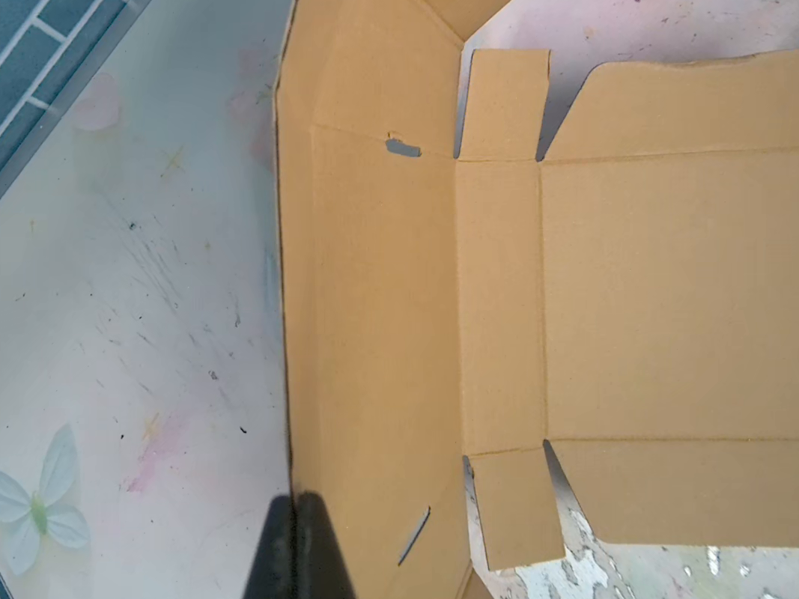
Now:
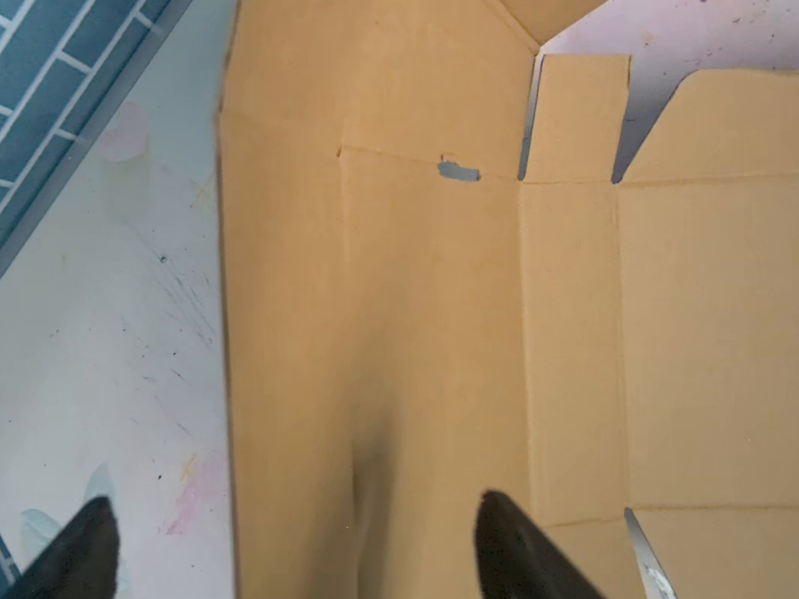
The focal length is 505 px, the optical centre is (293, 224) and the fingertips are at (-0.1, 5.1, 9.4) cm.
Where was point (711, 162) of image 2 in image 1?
[620, 143]
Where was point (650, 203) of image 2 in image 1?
[569, 178]
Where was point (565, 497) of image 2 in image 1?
[492, 429]
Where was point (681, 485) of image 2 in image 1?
[594, 421]
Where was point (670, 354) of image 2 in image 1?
[593, 313]
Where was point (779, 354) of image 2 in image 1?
[685, 313]
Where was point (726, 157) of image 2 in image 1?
[634, 138]
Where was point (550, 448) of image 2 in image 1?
[480, 388]
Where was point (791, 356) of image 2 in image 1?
[695, 315]
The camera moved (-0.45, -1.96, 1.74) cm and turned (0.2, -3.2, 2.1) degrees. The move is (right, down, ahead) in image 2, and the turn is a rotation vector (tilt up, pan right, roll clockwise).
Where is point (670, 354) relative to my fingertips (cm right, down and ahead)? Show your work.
In image 1: (593, 313)
Lens distortion: small
With the camera's turn undone = (593, 313) rotated by (-0.2, 3.2, -2.1) degrees = (636, 306)
Parallax in y = 306 − 354 = -48 px
Pixels from centre = 306 − 224 = 82 px
Depth = (focal length × move down − pixels from centre × move ahead) ÷ parallax = (505 × (-1.96) − 82 × 1.74) ÷ (-48) = (-989.8 − 142.68) ÷ (-48) = -1132.48 ÷ (-48) = 23.6 cm
Right of the camera ≈ 17.7 cm
Down from the camera ≈ 5.6 cm
From the fingertips = (right, down, depth) − fingertips = (17.7, 5.6, 23.6) − (-0.1, 5.1, 9.4) = (17.8, 0.5, 14.2) cm
Between the fingers? no
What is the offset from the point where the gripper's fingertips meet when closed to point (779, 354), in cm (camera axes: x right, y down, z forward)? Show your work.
In image 1: (685, 313)
Lens distortion: small
With the camera's turn undone = (685, 313) rotated by (-0.2, 3.2, -2.1) degrees = (736, 303)
Parallax in y = 303 − 354 = -51 px
Pixels from centre = 303 − 224 = 79 px
Depth = (focal length × move down − pixels from centre × move ahead) ÷ parallax = (505 × (-1.96) − 79 × 1.74) ÷ (-51) = (-989.8 − 137.46) ÷ (-51) = -1127.26 ÷ (-51) = 22.1 cm
Right of the camera ≈ 21.4 cm
Down from the camera ≈ 5.2 cm
From the fingertips = (right, down, depth) − fingertips = (21.4, 5.2, 22.1) − (-0.1, 5.1, 9.4) = (21.5, 0.1, 12.7) cm
Between the fingers? no
